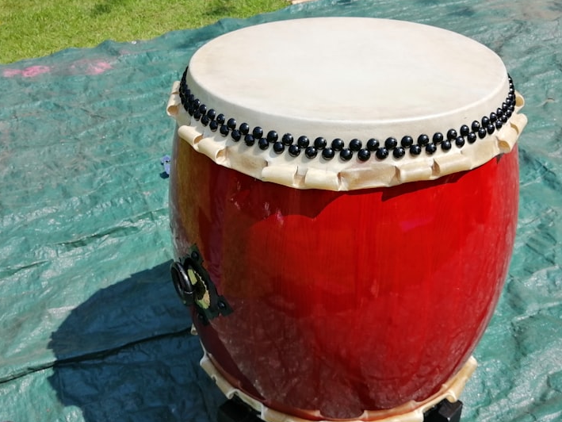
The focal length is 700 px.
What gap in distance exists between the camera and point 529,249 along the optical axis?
2472mm

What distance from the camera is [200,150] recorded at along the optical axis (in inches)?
52.7

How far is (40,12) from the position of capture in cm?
497

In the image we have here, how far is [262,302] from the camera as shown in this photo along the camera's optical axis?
1416 mm

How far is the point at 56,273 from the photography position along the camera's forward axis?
2432 millimetres

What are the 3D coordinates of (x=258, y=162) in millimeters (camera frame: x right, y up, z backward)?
(-40, 88, -1276)

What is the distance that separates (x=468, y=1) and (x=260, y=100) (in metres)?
3.47

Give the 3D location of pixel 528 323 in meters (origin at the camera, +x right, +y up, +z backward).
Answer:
(0.77, -0.35, -2.18)

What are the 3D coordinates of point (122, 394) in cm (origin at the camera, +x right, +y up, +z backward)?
(-46, -53, -202)

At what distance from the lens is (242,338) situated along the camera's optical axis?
4.97 ft

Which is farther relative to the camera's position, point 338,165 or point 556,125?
point 556,125

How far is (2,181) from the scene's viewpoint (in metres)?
2.87

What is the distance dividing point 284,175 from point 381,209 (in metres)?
0.19

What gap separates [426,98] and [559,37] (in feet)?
9.58

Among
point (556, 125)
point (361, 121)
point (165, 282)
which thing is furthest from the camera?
point (556, 125)

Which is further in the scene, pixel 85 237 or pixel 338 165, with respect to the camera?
pixel 85 237

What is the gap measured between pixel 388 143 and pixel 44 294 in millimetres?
1543

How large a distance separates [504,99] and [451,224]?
0.28 m

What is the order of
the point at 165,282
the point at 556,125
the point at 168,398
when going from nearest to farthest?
the point at 168,398, the point at 165,282, the point at 556,125

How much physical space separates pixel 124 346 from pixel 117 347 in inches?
0.8

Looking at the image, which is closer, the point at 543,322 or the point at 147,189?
the point at 543,322

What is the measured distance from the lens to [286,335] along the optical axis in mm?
1444

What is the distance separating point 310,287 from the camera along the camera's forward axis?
1356 mm
